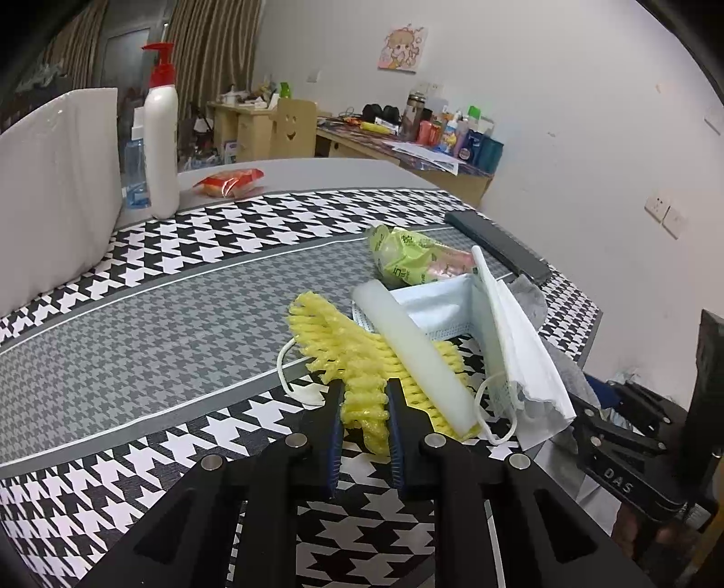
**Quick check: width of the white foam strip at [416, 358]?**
About 0.8 inches, judging by the image.

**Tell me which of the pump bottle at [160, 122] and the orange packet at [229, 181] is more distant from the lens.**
Farther: the orange packet

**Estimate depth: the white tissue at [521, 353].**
Roughly 5.0 inches.

